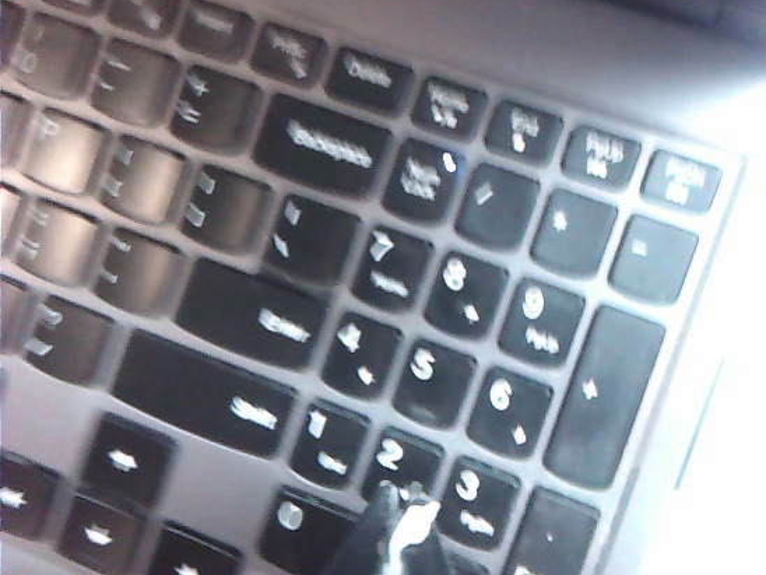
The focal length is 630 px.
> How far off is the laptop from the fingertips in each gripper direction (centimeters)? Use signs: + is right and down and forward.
[-0.9, -2.4, 5.1]
